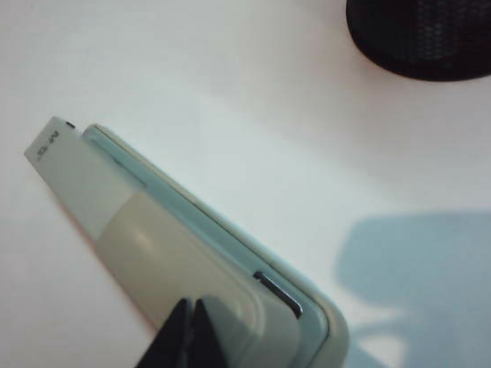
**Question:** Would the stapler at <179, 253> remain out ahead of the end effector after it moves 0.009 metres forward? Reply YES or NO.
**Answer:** YES

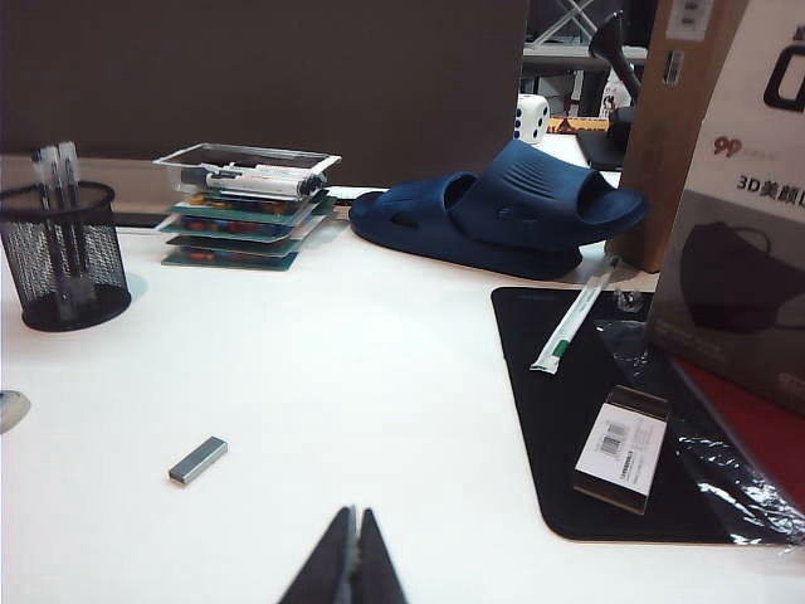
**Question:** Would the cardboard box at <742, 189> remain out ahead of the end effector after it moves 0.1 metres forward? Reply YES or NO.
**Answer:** YES

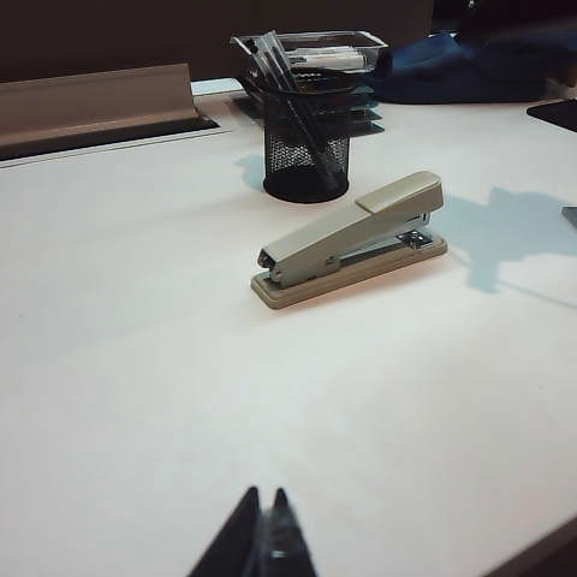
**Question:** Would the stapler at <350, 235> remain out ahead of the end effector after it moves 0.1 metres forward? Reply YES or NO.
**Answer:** YES

